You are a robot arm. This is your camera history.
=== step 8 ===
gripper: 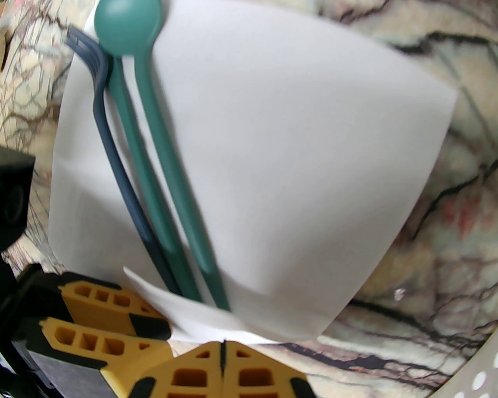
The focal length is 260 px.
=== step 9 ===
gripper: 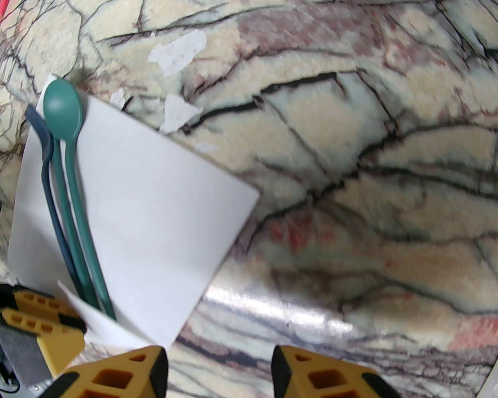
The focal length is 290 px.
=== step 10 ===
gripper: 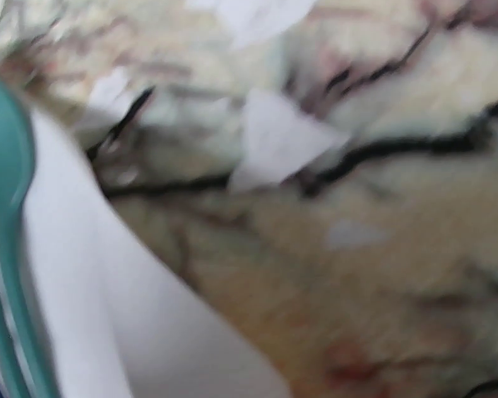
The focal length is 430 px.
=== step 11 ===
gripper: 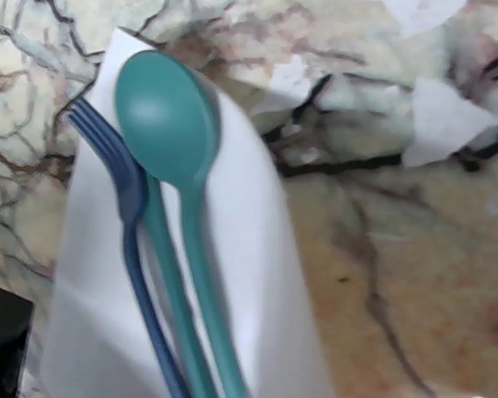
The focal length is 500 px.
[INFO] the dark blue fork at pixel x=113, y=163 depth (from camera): 17.5cm.
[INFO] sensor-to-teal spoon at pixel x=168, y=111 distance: 14.2cm.
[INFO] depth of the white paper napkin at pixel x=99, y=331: 20.8cm.
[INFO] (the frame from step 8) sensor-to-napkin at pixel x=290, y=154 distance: 8.8cm.
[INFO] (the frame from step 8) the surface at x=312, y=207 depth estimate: 8.9cm.
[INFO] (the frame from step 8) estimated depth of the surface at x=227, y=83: 9.2cm.
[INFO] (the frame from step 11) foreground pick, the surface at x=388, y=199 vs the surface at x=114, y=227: The surface at x=388, y=199.
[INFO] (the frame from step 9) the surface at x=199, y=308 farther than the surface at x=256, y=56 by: 2.0cm.
